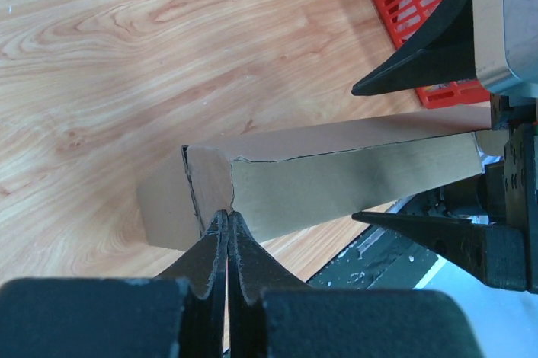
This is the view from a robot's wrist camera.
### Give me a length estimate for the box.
11.9in

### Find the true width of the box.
2.6in

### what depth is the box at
7.4in

